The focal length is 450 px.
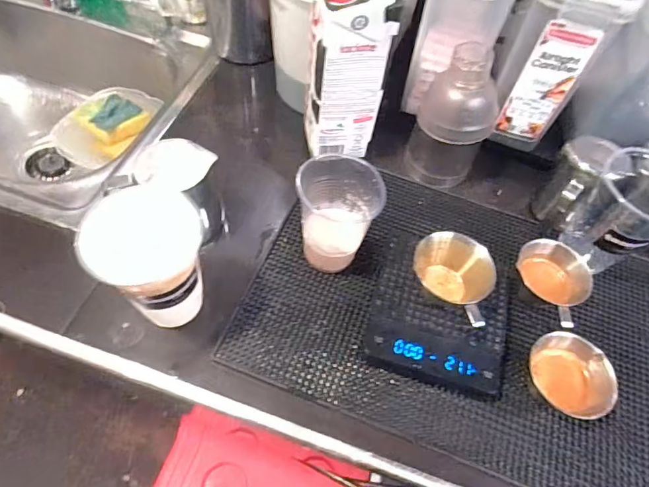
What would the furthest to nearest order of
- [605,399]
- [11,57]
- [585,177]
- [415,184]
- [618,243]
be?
[11,57]
[415,184]
[585,177]
[618,243]
[605,399]

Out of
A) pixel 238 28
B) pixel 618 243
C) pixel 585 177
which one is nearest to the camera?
pixel 618 243

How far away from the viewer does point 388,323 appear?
422 millimetres

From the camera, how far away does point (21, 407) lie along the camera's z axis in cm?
119.7

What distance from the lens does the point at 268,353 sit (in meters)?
0.426

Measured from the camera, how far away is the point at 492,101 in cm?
47.8

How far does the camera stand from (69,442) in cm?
117.9

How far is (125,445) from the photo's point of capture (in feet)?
3.862

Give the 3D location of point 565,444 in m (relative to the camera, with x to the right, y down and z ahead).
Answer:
(0.219, 0.182, 0.403)

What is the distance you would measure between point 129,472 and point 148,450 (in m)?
0.062

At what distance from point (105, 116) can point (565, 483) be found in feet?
2.462

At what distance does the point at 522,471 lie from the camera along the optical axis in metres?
0.388

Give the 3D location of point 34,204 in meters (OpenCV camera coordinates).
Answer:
(-0.333, -0.045, 0.511)

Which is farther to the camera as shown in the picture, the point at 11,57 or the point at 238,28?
the point at 11,57

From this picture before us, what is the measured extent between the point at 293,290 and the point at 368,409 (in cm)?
13.8

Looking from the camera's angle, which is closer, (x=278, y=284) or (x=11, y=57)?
(x=278, y=284)

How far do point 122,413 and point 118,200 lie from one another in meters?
1.075

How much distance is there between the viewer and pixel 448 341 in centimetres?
42.1

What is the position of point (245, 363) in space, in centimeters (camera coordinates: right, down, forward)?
(-7.5, 11.3, 42.0)

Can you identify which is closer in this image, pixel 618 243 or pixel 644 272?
pixel 618 243

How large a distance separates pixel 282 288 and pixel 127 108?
44.7cm

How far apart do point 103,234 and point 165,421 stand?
1.025 metres

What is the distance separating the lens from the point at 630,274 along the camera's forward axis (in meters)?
0.507
